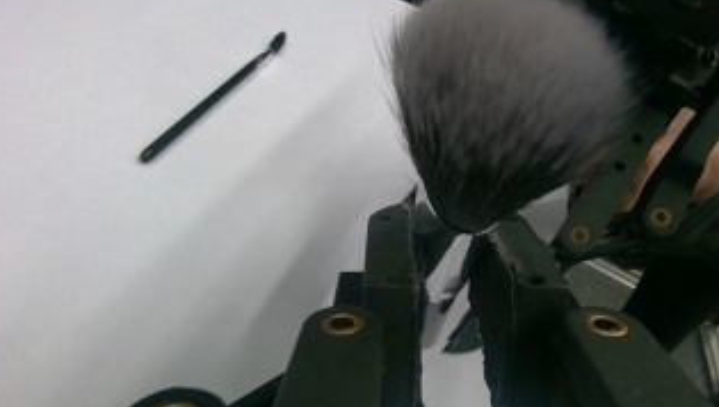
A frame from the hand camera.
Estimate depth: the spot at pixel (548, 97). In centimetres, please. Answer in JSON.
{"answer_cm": 6.6}
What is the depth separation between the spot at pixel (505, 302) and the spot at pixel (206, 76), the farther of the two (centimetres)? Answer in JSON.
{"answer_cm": 22.9}
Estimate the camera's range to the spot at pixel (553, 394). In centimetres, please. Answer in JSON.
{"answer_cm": 7.3}
